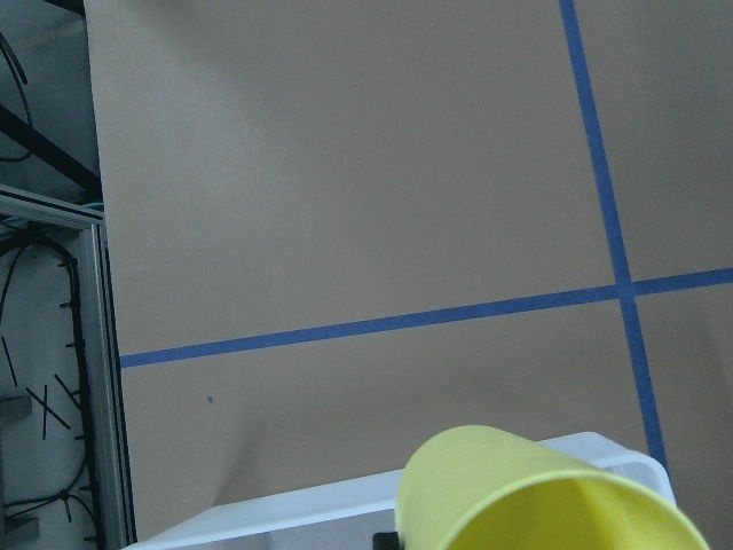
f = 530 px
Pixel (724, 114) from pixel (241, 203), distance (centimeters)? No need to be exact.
35 cm
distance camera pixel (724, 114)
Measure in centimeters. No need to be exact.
35 cm
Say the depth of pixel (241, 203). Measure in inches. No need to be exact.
17 in
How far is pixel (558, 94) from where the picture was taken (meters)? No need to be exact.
0.38 m
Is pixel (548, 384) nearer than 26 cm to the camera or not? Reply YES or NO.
NO
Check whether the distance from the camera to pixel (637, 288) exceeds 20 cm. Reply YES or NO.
YES
